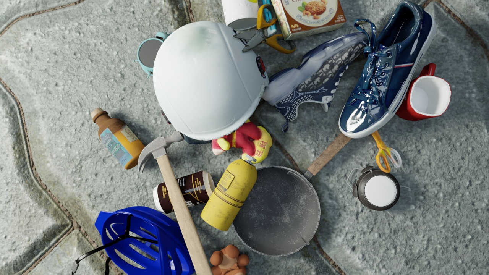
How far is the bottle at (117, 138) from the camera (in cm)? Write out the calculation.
Edges: (92, 110), (137, 164)
True size across the line of sight ≈ 16.4 cm
Size in pixels = √((137 − 92)² + (164 − 110)²) = 70 px
Focal length ≈ 350 px
Distance = focal length × true size / size in pixels = 350 × 16.4 / 70 = 82.0 cm
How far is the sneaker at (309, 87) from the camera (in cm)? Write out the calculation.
Edges: (270, 104), (369, 39)
True size across the line of sight ≈ 26.5 cm
Size in pixels = √((369 − 270)² + (104 − 39)²) = 118 px
Distance = focal length × true size / size in pixels = 350 × 26.5 / 118 = 78.6 cm
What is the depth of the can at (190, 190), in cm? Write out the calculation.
Edges: (154, 202), (214, 183)
True size across the line of sight ≈ 14.3 cm
Size in pixels = √((214 − 154)² + (202 − 183)²) = 63 px
Distance = focal length × true size / size in pixels = 350 × 14.3 / 63 = 79.4 cm
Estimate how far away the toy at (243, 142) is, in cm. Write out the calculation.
Edges: (211, 141), (272, 141)
True size across the line of sight ≈ 13.8 cm
Size in pixels = 272 − 211 = 61 px
Distance = focal length × true size / size in pixels = 350 × 13.8 / 61 = 79.2 cm
